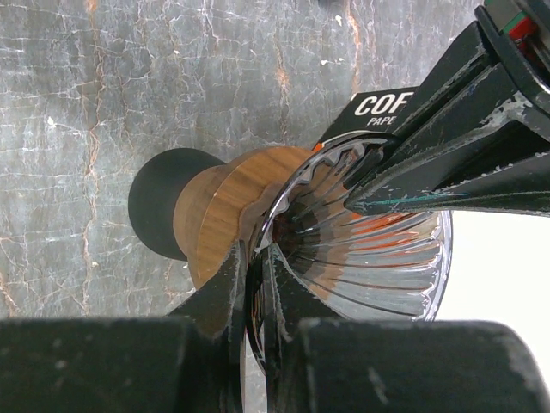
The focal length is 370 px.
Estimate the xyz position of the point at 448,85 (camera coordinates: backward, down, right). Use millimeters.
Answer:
(-135, -43, 62)

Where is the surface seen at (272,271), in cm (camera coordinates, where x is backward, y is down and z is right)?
(-10.7, 1.9, -0.1)

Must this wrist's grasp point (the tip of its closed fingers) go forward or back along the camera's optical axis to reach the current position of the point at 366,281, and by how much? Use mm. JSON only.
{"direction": "forward", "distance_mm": 39}

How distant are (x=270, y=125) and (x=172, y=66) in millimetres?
104

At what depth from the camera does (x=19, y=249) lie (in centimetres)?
24.3

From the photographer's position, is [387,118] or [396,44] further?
[396,44]

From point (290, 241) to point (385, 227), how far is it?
0.157ft

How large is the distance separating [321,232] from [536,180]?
92 mm

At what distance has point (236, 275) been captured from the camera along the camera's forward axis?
103 mm

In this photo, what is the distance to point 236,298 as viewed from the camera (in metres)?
0.09

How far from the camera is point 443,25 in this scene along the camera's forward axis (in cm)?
48.8

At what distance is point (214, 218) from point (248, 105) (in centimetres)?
19.4

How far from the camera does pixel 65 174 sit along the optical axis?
0.25 meters

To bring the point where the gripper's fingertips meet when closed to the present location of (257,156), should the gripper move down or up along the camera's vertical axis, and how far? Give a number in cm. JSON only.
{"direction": "up", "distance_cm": 4.1}

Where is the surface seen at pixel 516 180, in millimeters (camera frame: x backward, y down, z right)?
(-143, -10, 90)

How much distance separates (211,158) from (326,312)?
24.4cm

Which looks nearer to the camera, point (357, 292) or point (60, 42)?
point (357, 292)

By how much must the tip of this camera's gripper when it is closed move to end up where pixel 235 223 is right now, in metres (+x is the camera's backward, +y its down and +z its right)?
(-0.018, -0.010, -0.010)

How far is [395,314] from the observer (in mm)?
182

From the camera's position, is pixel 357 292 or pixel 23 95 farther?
pixel 23 95

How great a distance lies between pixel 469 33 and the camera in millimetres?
137

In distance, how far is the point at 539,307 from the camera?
498 millimetres

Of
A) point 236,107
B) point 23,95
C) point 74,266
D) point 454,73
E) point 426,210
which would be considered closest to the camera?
point 454,73

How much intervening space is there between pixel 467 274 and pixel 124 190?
0.51 m

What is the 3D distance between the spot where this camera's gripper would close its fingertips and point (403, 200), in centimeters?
6.6

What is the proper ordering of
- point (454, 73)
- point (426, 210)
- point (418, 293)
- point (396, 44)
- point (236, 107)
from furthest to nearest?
point (396, 44) > point (236, 107) > point (418, 293) > point (426, 210) > point (454, 73)

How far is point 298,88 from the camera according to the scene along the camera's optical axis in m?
0.36
